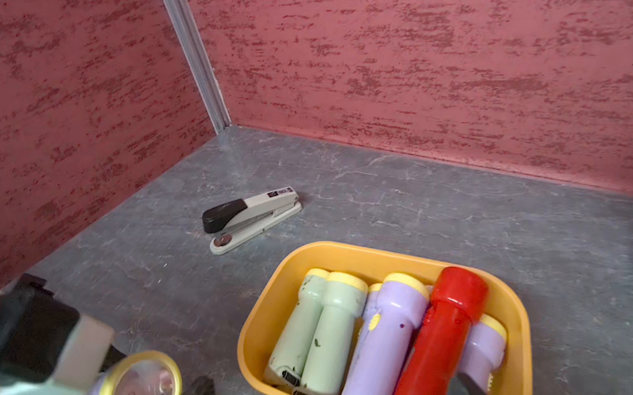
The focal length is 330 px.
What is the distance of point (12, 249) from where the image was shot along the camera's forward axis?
1.970 feet

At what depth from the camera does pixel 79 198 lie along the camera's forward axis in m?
0.672

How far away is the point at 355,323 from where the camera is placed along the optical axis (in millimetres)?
328

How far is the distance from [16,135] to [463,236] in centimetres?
73.0

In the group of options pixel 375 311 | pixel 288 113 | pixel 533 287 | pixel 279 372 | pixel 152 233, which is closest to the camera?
pixel 279 372

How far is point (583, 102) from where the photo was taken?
425 millimetres

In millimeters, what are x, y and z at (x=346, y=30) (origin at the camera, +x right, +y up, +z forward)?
(52, 259, 559)

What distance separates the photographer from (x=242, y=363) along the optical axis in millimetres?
293

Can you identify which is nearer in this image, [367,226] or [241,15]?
[367,226]

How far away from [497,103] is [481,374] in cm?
36.7

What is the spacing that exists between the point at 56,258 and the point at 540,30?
798 millimetres

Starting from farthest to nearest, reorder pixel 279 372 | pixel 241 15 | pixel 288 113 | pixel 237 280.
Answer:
pixel 288 113 → pixel 241 15 → pixel 237 280 → pixel 279 372

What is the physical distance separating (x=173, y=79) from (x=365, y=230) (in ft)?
1.916

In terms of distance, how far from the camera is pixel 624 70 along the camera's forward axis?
384 mm

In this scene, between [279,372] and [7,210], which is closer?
[279,372]

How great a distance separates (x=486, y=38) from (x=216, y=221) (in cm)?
44.0

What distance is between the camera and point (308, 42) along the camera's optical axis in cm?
61.5

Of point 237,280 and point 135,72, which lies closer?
point 237,280

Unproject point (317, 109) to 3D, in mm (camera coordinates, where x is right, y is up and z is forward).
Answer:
(3, 171, 699)

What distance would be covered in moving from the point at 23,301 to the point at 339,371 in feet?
0.789

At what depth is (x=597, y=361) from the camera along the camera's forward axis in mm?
292

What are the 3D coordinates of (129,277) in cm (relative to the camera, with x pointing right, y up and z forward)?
(-28.0, -11.4, 50.5)

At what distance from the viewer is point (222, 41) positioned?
2.446 ft
